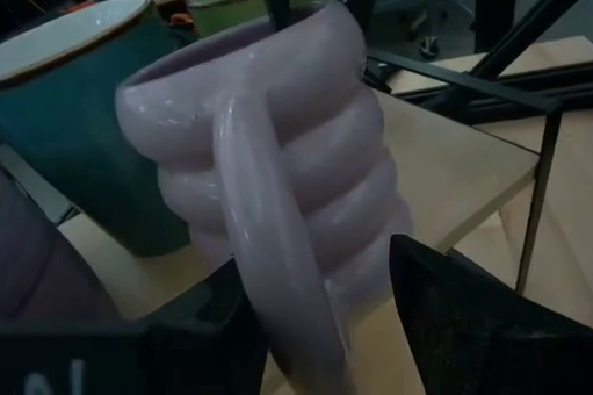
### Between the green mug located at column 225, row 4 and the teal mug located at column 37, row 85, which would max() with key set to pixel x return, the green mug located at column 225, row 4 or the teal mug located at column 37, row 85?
the green mug

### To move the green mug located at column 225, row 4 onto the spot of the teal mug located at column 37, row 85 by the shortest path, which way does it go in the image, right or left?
left

